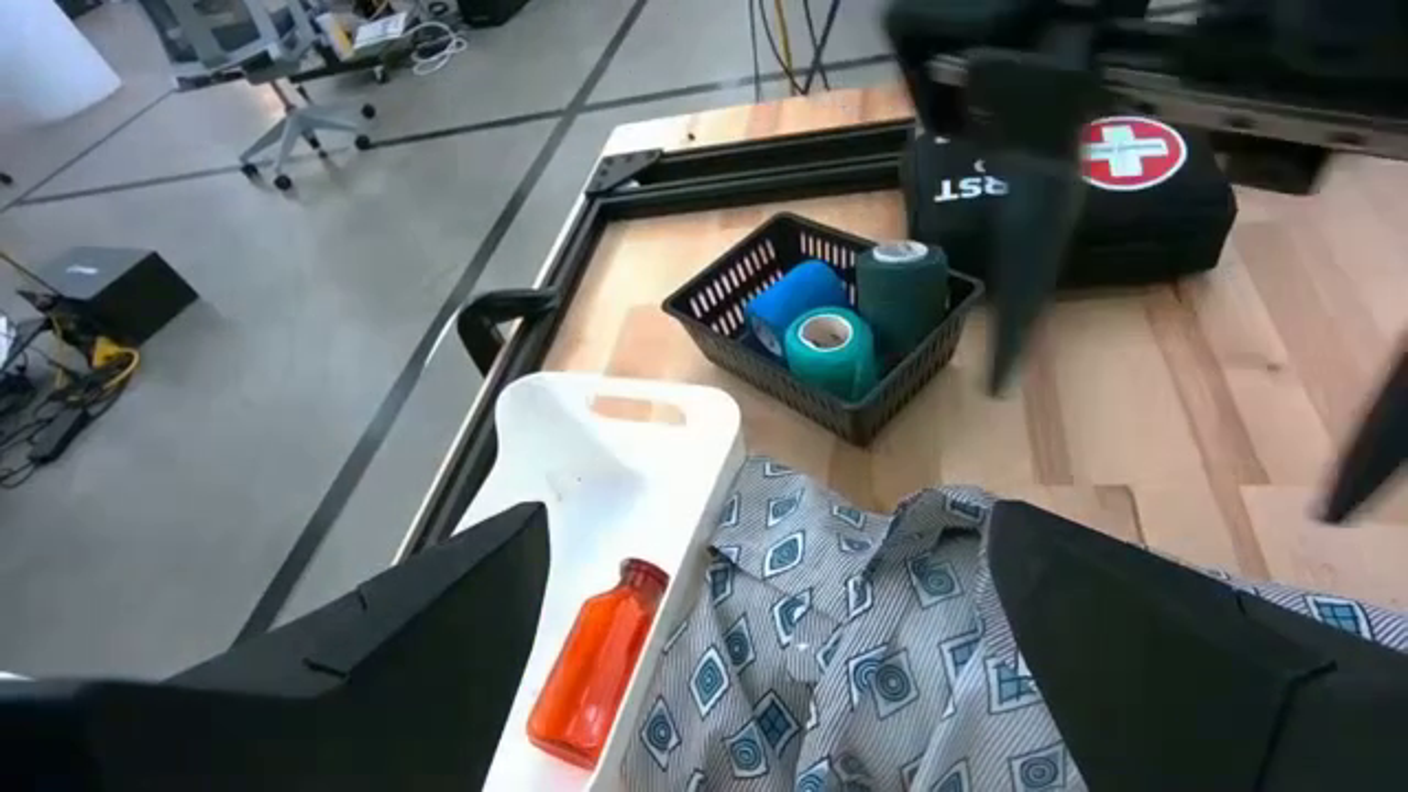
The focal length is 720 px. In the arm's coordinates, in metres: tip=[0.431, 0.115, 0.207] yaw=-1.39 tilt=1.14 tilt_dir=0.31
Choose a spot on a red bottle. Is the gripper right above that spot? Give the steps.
Red bottle: pixel (595, 663)
Going straight down, the gripper lands: below the picture
Gap right in the picture: about -0.111 m
Gap up in the picture: about 0.068 m
Picture right, in the arm's axes = (cos(yaw), sin(yaw)) = (cos(-1.39), sin(-1.39)) = (0.180, -0.984)
Picture up, in the arm's axes = (-sin(yaw), cos(yaw)) = (0.984, 0.180)
Move = gap right * picture right + gap up * picture up = -0.111 * (0.180, -0.984) + 0.068 * (0.984, 0.180) = (0.047, 0.121) m
New position = tip + move = (0.431, 0.115) + (0.047, 0.121) = (0.478, 0.236) m
Length of the move = sqrt(0.047^2 + 0.121^2) = 0.130 m
Lined up (within 0.02 m)? 0.130 >= 0.02, so no
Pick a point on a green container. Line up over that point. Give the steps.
Green container: pixel (900, 287)
Going straight down, the gripper lands: below the picture
Gap right in the picture: about 0.051 m
Gap up in the picture: about 0.243 m
Picture right, in the arm's axes = (cos(yaw), sin(yaw)) = (cos(-1.39), sin(-1.39)) = (0.180, -0.984)
Picture up, in the arm's axes = (-sin(yaw), cos(yaw)) = (0.984, 0.180)
Move = gap right * picture right + gap up * picture up = 0.051 * (0.180, -0.984) + 0.243 * (0.984, 0.180) = (0.248, -0.006) m
New position = tip + move = (0.431, 0.115) + (0.248, -0.006) = (0.679, 0.109) m
Length of the move = sqrt(0.248^2 + (-0.006)^2) = 0.248 m
Already lined up (within 0.02 m)? 0.248 >= 0.02, so no
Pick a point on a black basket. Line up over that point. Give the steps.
Black basket: pixel (889, 381)
Going straight down, the gripper lands: below the picture
Gap right in the picture: about 0.036 m
Gap up in the picture: about 0.197 m
Picture right, in the arm's axes = (cos(yaw), sin(yaw)) = (cos(-1.39), sin(-1.39)) = (0.180, -0.984)
Picture up, in the arm's axes = (-sin(yaw), cos(yaw)) = (0.984, 0.180)
Move = gap right * picture right + gap up * picture up = 0.036 * (0.180, -0.984) + 0.197 * (0.984, 0.180) = (0.200, 0.000) m
New position = tip + move = (0.431, 0.115) + (0.200, 0.000) = (0.631, 0.115) m
Length of the move = sqrt(0.200^2 + 0.000^2) = 0.200 m
Already lined up (within 0.02 m)? 0.200 >= 0.02, so no
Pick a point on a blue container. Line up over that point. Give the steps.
Blue container: pixel (795, 295)
Going straight down, the gripper lands: below the picture
Gap right in the picture: about -0.006 m
Gap up in the picture: about 0.278 m
Picture right, in the arm's axes = (cos(yaw), sin(yaw)) = (cos(-1.39), sin(-1.39)) = (0.180, -0.984)
Picture up, in the arm's axes = (-sin(yaw), cos(yaw)) = (0.984, 0.180)
Move = gap right * picture right + gap up * picture up = -0.006 * (0.180, -0.984) + 0.278 * (0.984, 0.180) = (0.272, 0.056) m
New position = tip + move = (0.431, 0.115) + (0.272, 0.056) = (0.703, 0.171) m
Length of the move = sqrt(0.272^2 + 0.056^2) = 0.278 m
Already lined up (within 0.02 m)? 0.278 >= 0.02, so no
